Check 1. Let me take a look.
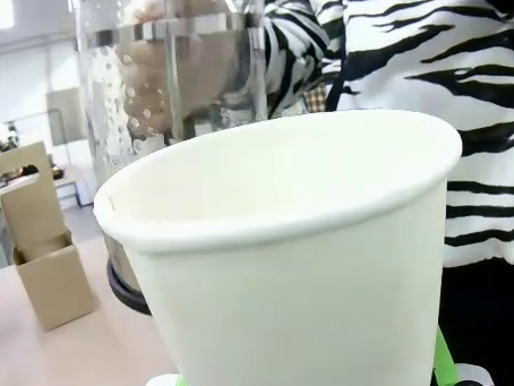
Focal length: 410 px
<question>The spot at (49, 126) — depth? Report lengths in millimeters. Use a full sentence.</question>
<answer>From the viewpoint of this photo, the spot at (49, 126) is 5603 mm away.</answer>
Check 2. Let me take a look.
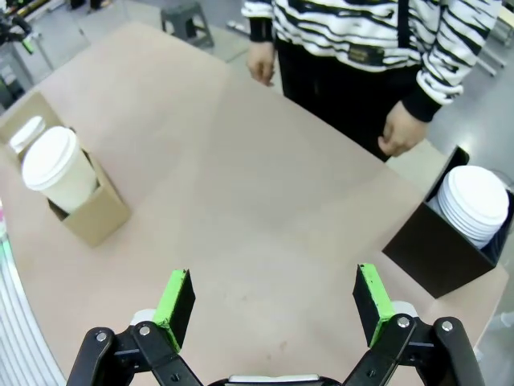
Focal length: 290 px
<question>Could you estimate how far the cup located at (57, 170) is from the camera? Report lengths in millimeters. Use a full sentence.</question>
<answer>The distance between the camera and the cup located at (57, 170) comes out to 289 mm.</answer>
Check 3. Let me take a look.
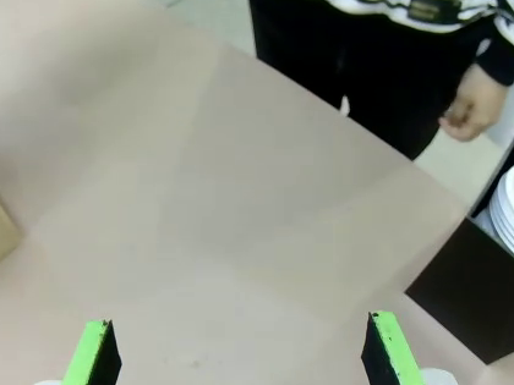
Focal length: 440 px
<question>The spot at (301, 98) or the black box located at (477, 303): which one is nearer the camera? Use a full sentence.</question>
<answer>Looking at the spot at (301, 98) and the black box located at (477, 303), what sits nearer the lens is the black box located at (477, 303).</answer>
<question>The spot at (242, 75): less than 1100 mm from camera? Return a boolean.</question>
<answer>true</answer>
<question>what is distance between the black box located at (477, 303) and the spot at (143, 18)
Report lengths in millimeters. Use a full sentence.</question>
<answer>Taking depth into account, the black box located at (477, 303) and the spot at (143, 18) are 564 mm apart.</answer>
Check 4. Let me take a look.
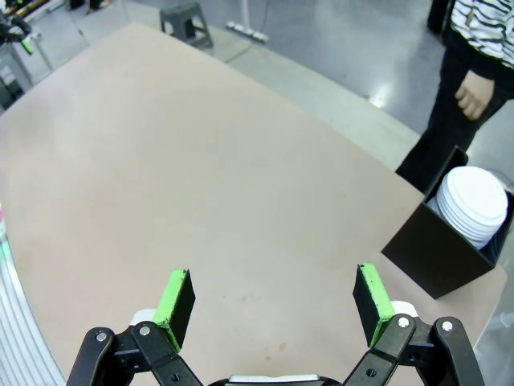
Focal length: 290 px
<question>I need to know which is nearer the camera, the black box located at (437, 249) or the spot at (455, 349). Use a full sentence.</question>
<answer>For the black box located at (437, 249) versus the spot at (455, 349), closer to the camera is the spot at (455, 349).</answer>
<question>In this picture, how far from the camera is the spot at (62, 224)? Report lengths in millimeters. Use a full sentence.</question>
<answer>From the lens, the spot at (62, 224) is about 439 mm away.</answer>
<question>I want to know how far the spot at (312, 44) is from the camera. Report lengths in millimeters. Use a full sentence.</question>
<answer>Along the camera's viewing axis, the spot at (312, 44) is 2076 mm out.</answer>
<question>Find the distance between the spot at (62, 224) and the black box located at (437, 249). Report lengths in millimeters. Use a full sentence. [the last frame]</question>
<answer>From the spot at (62, 224) to the black box located at (437, 249) it is 570 mm.</answer>
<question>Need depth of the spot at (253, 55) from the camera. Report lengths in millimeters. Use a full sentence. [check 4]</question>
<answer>Seen from the camera, the spot at (253, 55) lies at a depth of 1996 mm.</answer>
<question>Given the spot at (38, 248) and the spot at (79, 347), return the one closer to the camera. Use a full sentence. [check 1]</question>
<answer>For the spot at (38, 248) versus the spot at (79, 347), closer to the camera is the spot at (79, 347).</answer>
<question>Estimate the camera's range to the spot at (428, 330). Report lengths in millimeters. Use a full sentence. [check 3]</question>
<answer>Looking through the camera, the spot at (428, 330) is about 372 mm away.</answer>
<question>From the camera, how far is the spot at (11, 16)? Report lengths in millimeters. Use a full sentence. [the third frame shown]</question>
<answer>From where the picture was taken, the spot at (11, 16) is about 638 mm away.</answer>
